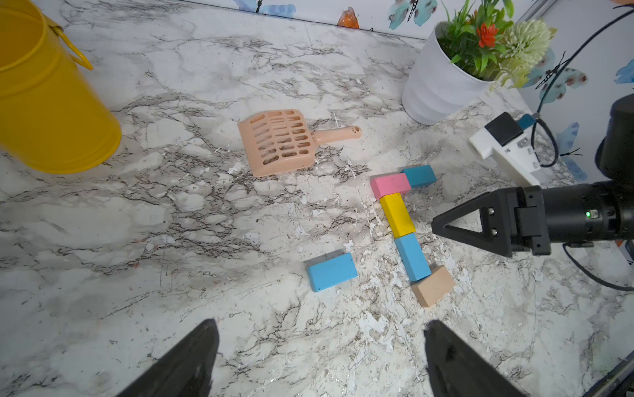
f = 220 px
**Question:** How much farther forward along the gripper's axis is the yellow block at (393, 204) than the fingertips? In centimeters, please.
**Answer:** It's 22.9 cm.

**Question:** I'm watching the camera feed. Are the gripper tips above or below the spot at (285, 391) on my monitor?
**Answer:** In the photo, the gripper tips are above the spot at (285, 391).

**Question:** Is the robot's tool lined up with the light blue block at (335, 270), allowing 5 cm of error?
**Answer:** No

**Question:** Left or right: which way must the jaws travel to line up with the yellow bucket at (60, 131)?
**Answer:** From what I can see, left.

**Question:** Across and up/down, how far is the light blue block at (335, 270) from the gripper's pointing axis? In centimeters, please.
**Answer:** The in-plane displacement from the gripper axis to the light blue block at (335, 270) amounts to 1.9 cm to the right and 10.5 cm down.

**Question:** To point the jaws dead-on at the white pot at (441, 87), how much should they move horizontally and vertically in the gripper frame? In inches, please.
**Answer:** The in-plane displacement from the gripper axis to the white pot at (441, 87) amounts to 7.9 in to the right and 3.2 in up.

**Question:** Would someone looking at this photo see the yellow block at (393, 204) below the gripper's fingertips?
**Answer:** No.

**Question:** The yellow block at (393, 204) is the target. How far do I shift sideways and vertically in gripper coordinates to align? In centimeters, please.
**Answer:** The sideways and vertical offset from the gripper's axis to the yellow block at (393, 204) is 10.8 cm to the right and 6.3 cm down.

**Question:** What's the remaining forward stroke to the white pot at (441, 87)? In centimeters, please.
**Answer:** 34.4 cm ahead.

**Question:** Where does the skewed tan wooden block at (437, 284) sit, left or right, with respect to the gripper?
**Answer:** Right, I think.

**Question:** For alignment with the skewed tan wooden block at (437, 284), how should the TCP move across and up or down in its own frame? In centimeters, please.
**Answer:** Go 15.9 cm to the right and 14.2 cm down.

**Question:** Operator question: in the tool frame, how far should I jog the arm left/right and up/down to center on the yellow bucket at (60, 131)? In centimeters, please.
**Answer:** Aligning the claw with the yellow bucket at (60, 131) in the gripper's own frame takes 24.3 cm to the left and 5.0 cm up.

